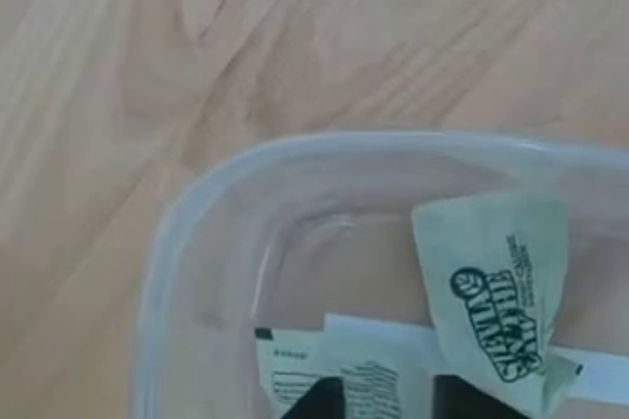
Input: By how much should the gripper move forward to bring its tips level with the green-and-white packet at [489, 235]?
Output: 3.3 cm
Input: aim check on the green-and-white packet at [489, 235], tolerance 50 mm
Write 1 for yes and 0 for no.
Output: 1
